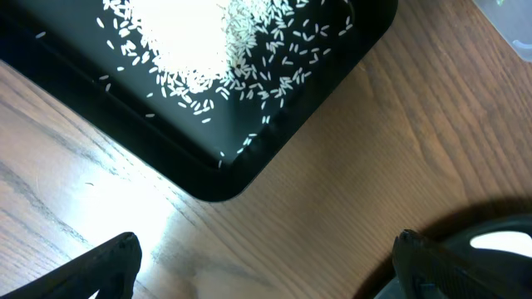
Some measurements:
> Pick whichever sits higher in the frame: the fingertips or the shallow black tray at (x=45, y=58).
the shallow black tray at (x=45, y=58)
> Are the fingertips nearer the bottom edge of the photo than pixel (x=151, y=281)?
no
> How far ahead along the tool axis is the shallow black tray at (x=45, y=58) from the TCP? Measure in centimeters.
10.9 centimeters
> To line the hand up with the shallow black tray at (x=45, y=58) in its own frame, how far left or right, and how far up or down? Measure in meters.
0.143 meters left; 0.049 meters up
